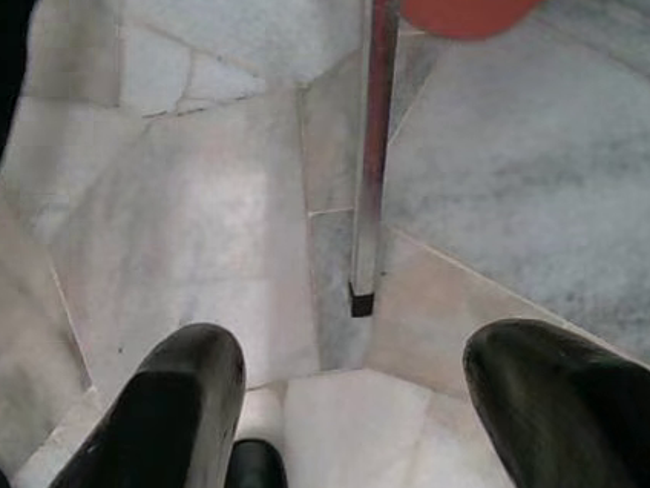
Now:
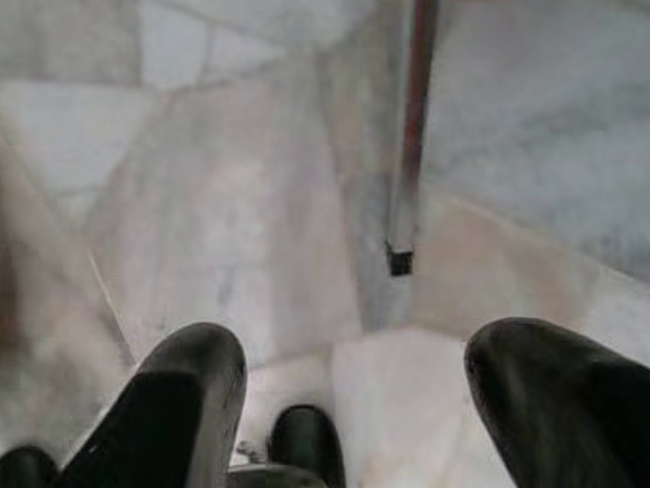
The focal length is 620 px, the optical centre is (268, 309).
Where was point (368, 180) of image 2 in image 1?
[337, 218]
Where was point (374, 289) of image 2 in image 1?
[334, 327]
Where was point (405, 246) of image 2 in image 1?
[367, 287]
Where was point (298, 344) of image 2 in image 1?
[254, 378]
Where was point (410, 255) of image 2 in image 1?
[371, 297]
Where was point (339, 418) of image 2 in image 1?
[288, 456]
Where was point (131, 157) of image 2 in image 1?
[103, 178]
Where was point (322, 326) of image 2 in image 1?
[279, 361]
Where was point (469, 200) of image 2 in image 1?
[436, 245]
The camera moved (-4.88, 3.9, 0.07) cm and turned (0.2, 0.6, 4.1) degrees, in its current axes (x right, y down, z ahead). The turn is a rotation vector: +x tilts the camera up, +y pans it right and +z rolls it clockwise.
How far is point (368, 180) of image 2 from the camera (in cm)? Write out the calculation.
Same point in image 1: (337, 218)
Lens distortion: small
With the camera's turn undone = (337, 218) rotated by (-0.2, -0.6, -4.1) degrees = (324, 216)
Shift in x = 324 - 368 = -44 px
Pixels from centre = 324 - 268 = 56 px
Depth = (focal length * move right - pixels from centre * move ahead) / shift = (620 * (-4.88) - 56 * 0.07) / (-44) = (-3025.6 - 3.92) / (-44) = -3029.52 / (-44) = 68.9 cm
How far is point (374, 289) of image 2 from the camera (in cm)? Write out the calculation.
Same point in image 1: (334, 327)
Lens distortion: small
With the camera's turn undone = (334, 327) rotated by (-0.2, -0.6, -4.1) degrees = (329, 325)
Shift in x = 329 - 374 = -45 px
Pixels from centre = 329 - 268 = 61 px
Depth = (focal length * move right - pixels from centre * move ahead) / shift = (620 * (-4.88) - 61 * 0.07) / (-45) = (-3025.6 - 4.27) / (-45) = -3029.87 / (-45) = 67.3 cm
